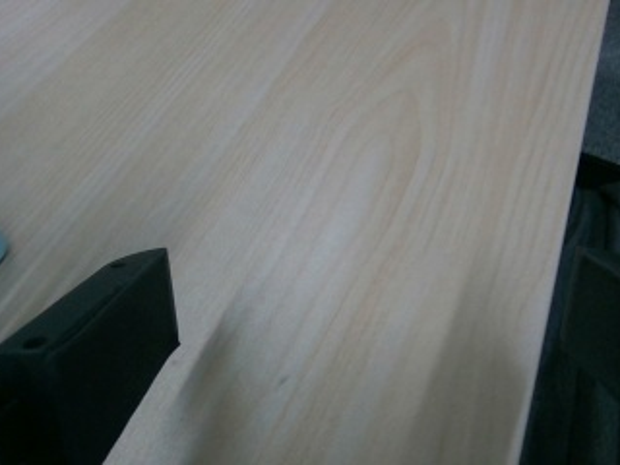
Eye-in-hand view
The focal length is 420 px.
Input: Which has the larger depth value, the surface at <121, 297> or the surface at <217, 128>?
Output: Comparing how far the surface at <121, 297> and the surface at <217, 128> are from the camera, the farther is the surface at <217, 128>.
Input: Which has the larger depth value, the surface at <367, 250> or the surface at <334, 26>?
Output: Comparing how far the surface at <367, 250> and the surface at <334, 26> are from the camera, the farther is the surface at <334, 26>.
Input: Which has the larger depth value, the surface at <353, 33> or the surface at <572, 185>?
Output: Comparing how far the surface at <353, 33> and the surface at <572, 185> are from the camera, the farther is the surface at <353, 33>.
Input: From where this photo was taken, how far away is the surface at <363, 386>? Round it.
Output: Measured from the camera, the surface at <363, 386> is 0.11m away.
Input: Based on this photo, what's the distance between the surface at <217, 128> and the surface at <334, 26>? Round it.
Output: Measured in 3D, the distance from the surface at <217, 128> to the surface at <334, 26> is 0.07m.
Input: how far the surface at <363, 386> from the surface at <353, 33>
Round it.
Output: From the surface at <363, 386> to the surface at <353, 33> it is 0.14m.
